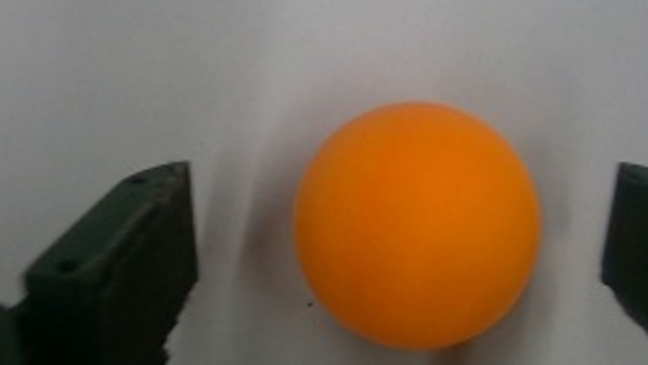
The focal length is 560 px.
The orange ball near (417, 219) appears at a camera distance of 3.1 inches.
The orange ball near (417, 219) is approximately 1.5 inches in width.
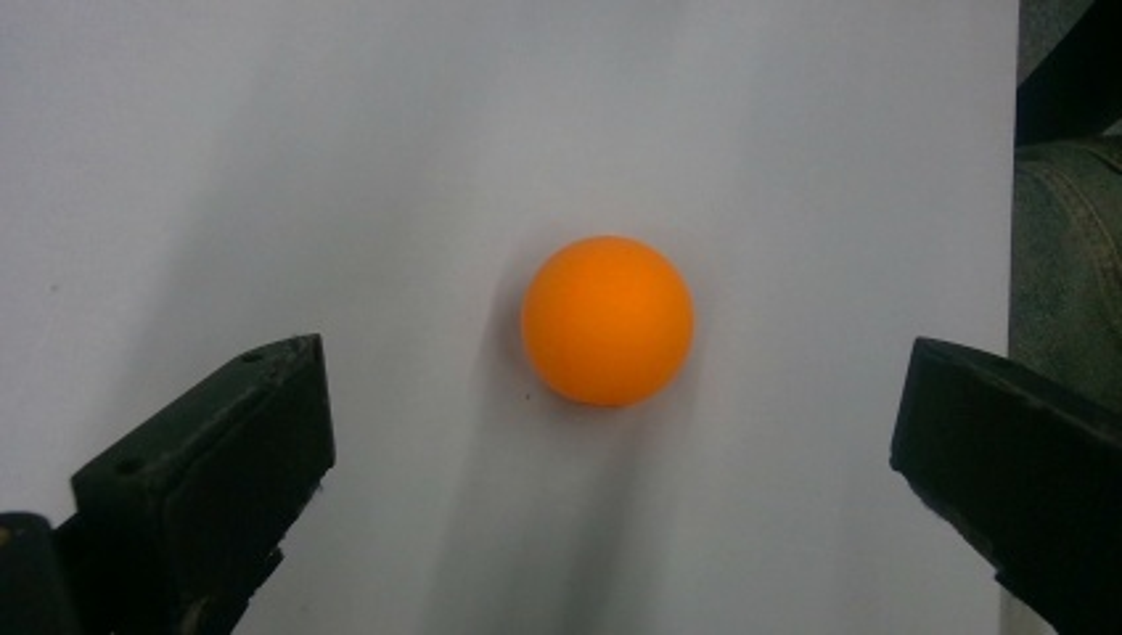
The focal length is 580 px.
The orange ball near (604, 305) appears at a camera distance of 4.8 inches.
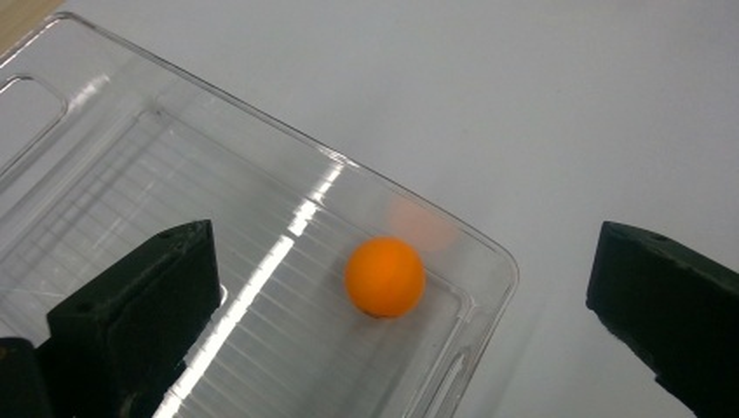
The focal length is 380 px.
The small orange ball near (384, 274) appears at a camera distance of 6.9 inches.
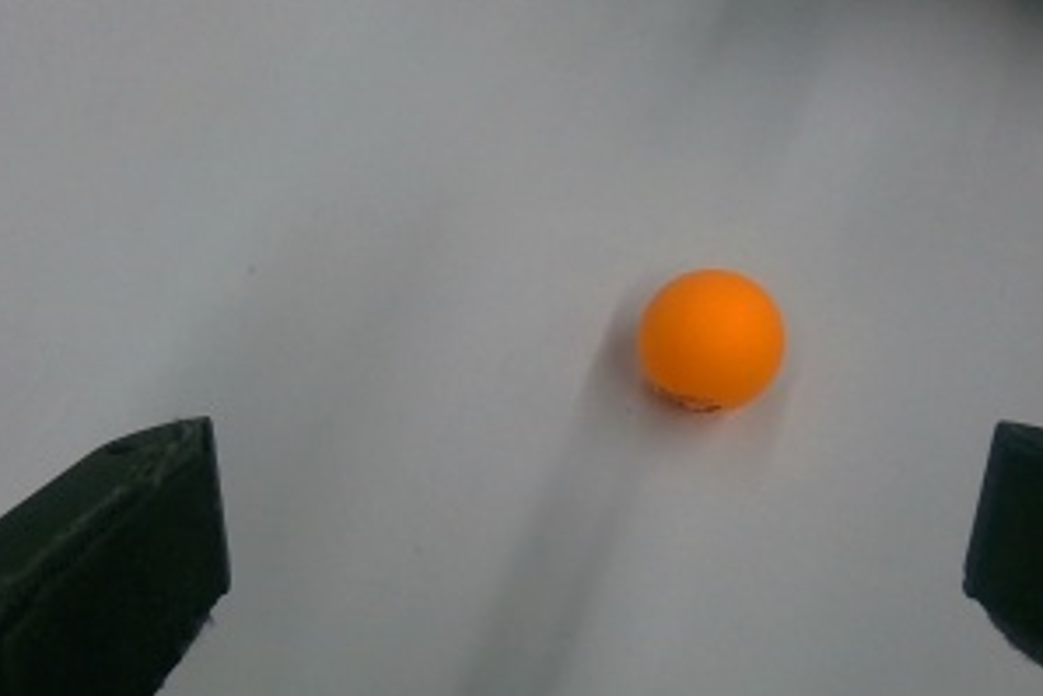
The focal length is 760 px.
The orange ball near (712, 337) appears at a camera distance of 7.8 inches.
